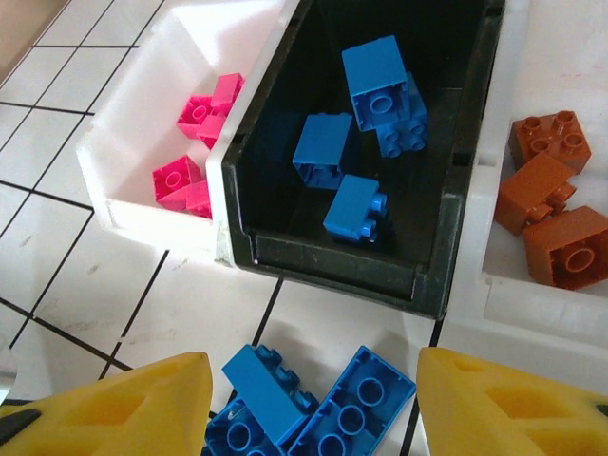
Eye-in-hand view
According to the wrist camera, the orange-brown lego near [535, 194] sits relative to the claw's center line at 0.3 in up.
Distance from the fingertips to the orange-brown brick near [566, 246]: 5.8 in.
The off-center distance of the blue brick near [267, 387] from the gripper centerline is 0.8 in left.
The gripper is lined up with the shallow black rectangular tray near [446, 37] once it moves 3.3 in right and 3.0 in up.
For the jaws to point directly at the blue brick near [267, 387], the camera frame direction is down.
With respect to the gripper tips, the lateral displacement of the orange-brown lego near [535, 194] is 4.4 in right.
